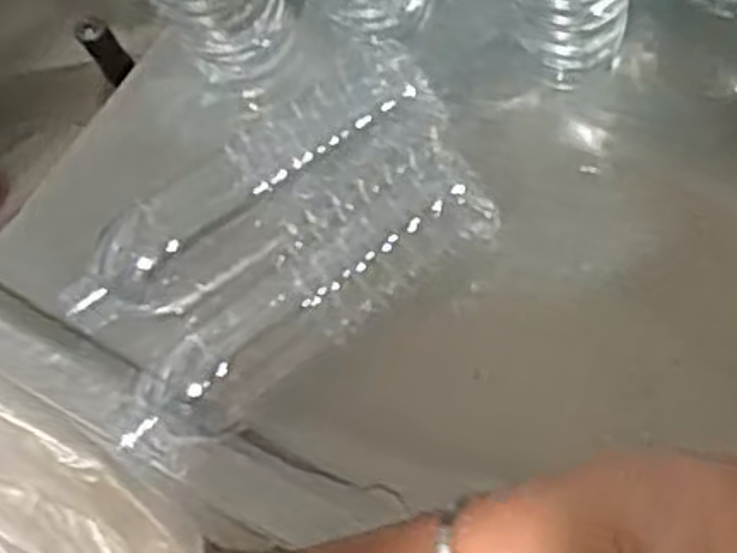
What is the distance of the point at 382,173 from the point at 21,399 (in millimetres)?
233

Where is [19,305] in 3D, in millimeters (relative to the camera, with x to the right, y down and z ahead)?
(-173, 13, 573)

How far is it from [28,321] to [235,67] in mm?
173

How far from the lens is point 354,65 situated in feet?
1.816

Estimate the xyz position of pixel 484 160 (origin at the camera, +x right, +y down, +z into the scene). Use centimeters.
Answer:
(6.5, -6.5, 56.4)

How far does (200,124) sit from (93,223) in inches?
3.08

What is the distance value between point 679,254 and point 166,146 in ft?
0.964

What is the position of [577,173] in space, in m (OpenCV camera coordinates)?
(0.115, -0.056, 0.552)

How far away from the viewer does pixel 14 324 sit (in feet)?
1.906

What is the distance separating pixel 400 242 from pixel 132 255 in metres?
0.129

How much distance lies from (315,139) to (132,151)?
0.117 meters

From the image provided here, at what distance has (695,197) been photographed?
56.2 cm

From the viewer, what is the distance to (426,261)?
539 millimetres

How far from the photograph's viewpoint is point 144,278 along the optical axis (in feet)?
1.762

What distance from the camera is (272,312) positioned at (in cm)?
54.0

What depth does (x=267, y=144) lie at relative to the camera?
0.546 m

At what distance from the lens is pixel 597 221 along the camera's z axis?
549mm

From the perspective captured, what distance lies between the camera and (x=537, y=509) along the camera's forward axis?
303mm
